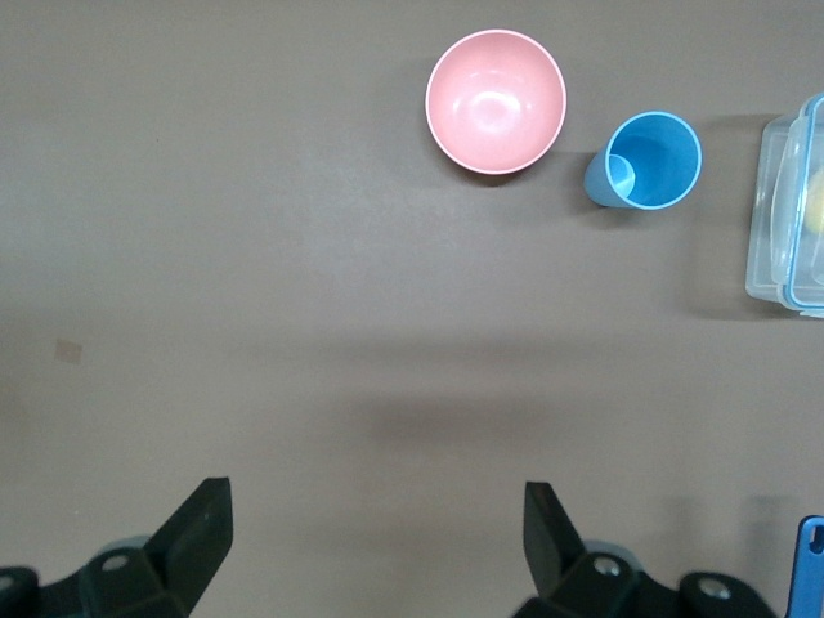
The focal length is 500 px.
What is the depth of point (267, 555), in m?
0.586
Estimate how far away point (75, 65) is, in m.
0.538
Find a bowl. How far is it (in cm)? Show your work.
Pixel: (496, 90)
Edges: (495, 30), (495, 174)
Span in pixels = 174 - 30 = 144 px
Real span ≈ 13.7 cm
Distance = focal length * real span / span in pixels = 500 * 13.7 / 144 = 47.6 cm
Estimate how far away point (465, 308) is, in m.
0.554
